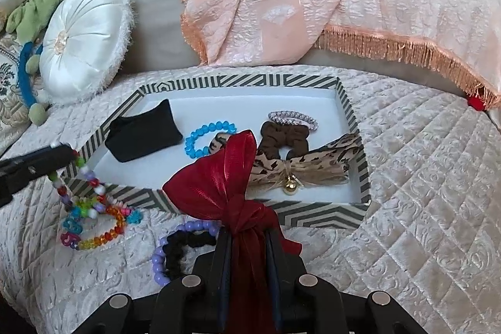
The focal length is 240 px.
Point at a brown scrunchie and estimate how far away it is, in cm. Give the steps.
Position in the image: (284, 138)
Edge pixels: (261, 139), (308, 144)
Size in the image = √((308 − 261)² + (144 − 139)²) = 47 px
True size ≈ 4.8 cm
Distance = focal length × true size ÷ size in the image = 240 × 4.8 ÷ 47 = 24.5 cm
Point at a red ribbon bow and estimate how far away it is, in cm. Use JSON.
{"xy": [220, 183], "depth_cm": 12.4}
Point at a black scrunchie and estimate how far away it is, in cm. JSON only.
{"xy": [184, 248], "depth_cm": 18.6}
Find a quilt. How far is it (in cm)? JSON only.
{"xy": [106, 277], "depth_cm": 17.1}
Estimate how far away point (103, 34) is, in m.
0.418
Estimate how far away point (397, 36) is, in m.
0.311
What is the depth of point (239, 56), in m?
0.457
